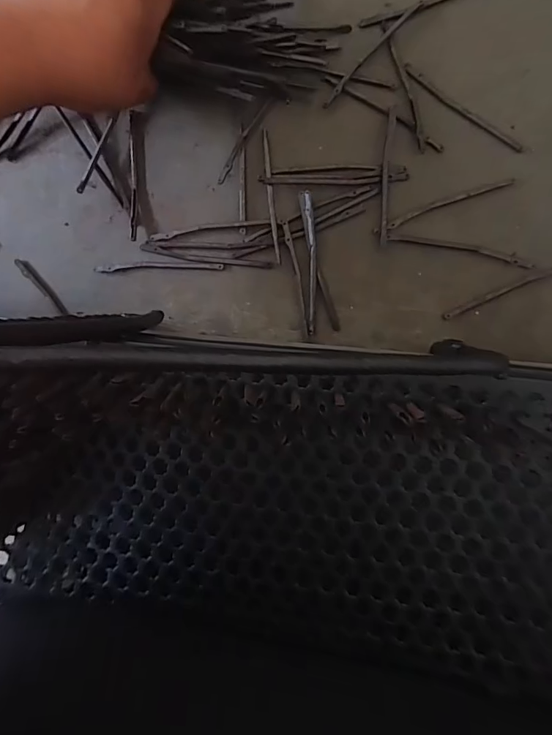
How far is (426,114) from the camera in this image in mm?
280

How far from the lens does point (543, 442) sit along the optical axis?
0.737 ft

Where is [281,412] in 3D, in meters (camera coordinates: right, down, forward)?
(0.002, 0.020, 0.233)

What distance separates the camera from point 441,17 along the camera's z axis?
0.889 ft

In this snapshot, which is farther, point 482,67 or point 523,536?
point 482,67

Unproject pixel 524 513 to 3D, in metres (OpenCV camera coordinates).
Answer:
(0.114, 0.064, 0.232)

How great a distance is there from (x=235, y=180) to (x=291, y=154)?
4.4cm

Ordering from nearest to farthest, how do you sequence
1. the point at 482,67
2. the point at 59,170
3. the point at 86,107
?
1. the point at 86,107
2. the point at 482,67
3. the point at 59,170

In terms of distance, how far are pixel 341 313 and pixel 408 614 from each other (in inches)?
6.61

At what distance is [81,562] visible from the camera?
26.0 centimetres

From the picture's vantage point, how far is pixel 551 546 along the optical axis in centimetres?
23.3

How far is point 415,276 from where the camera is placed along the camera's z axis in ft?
0.989

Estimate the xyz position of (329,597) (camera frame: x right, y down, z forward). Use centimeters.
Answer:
(2.5, 10.9, 24.8)

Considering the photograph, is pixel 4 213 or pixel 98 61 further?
pixel 4 213

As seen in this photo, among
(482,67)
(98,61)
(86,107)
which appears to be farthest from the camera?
(482,67)

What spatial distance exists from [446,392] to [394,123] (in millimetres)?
182

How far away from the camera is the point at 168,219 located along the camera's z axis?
0.304 metres

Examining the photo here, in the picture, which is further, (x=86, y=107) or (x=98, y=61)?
(x=86, y=107)

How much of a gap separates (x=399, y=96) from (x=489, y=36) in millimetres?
73

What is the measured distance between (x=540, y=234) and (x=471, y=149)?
0.073 metres

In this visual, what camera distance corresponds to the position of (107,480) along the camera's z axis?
252 mm

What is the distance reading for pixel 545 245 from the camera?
294 mm

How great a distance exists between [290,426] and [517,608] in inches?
5.17
